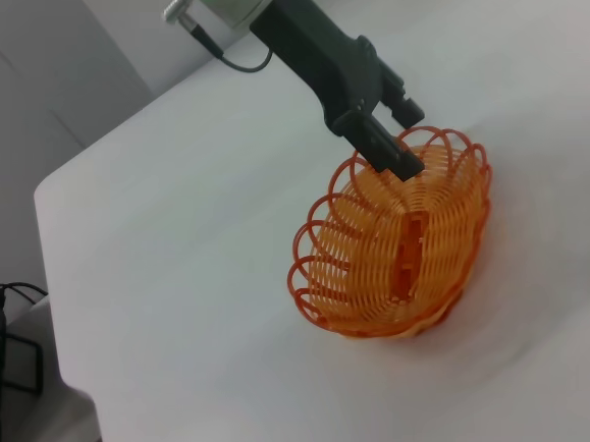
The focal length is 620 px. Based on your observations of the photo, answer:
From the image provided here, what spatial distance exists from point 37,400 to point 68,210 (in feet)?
1.037

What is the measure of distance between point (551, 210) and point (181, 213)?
1.113 ft

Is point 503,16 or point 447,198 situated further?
point 503,16

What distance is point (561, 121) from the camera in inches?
16.95

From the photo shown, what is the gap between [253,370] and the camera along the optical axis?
412 millimetres

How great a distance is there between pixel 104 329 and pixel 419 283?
0.279 m

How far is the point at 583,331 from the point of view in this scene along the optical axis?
32.0 centimetres

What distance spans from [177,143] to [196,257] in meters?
0.212

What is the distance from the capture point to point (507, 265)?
1.215 ft

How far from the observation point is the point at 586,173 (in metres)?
0.389

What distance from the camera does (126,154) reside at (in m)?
0.744

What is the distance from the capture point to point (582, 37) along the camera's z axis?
0.484 meters

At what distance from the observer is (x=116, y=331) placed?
0.514m

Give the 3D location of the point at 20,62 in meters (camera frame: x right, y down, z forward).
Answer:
(-0.445, -0.258, 1.028)

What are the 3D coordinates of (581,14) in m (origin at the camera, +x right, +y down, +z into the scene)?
(0.235, -0.169, 0.506)

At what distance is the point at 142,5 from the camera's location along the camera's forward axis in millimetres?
757

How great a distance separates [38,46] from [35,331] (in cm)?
45.7

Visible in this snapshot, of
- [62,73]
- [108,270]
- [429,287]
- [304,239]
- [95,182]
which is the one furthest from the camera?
[62,73]

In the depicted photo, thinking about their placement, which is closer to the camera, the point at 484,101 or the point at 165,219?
the point at 484,101

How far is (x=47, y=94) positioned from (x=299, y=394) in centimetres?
86.8

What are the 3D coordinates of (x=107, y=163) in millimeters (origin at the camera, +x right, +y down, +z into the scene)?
(-225, -69, 752)

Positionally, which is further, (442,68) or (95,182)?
(95,182)

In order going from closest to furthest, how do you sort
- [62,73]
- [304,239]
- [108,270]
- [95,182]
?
[304,239], [108,270], [95,182], [62,73]
